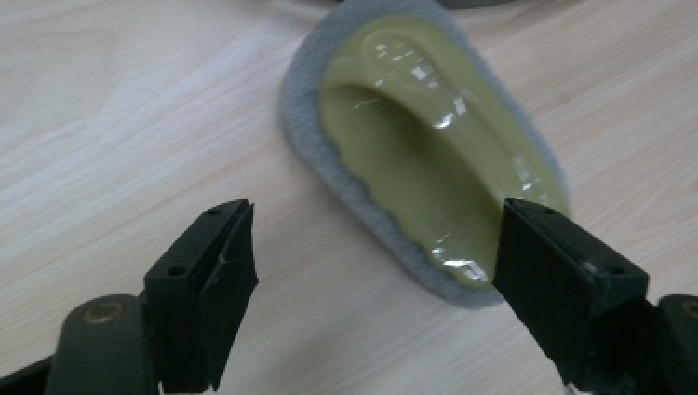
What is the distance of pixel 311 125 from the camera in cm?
15.5

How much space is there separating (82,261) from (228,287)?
103 millimetres

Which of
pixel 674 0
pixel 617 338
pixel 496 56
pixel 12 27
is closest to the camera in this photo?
pixel 617 338

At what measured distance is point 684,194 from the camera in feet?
0.736

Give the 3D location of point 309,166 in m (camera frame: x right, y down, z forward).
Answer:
(-0.016, -0.013, 0.168)

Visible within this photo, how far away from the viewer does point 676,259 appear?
0.228 meters

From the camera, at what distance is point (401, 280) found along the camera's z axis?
184 mm

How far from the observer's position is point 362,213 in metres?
0.165

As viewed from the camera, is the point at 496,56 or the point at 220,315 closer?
the point at 220,315

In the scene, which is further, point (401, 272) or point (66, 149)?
point (401, 272)

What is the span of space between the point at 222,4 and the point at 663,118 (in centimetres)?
22.4

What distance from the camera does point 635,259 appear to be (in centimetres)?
22.0

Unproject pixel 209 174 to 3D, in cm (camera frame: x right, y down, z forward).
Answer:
(-5.5, -0.9, 15.8)

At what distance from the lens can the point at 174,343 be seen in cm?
6.6

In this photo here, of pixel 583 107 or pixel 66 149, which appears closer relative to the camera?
pixel 66 149

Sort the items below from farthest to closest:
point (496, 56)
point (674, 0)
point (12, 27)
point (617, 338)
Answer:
1. point (674, 0)
2. point (496, 56)
3. point (12, 27)
4. point (617, 338)

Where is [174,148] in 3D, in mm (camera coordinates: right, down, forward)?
(-67, -19, 153)

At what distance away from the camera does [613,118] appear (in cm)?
20.6

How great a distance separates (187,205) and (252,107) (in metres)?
0.047

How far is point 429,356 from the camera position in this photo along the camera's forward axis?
0.630 feet

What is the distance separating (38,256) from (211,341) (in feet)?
0.383

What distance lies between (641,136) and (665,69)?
0.036 metres

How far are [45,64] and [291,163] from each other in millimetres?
94
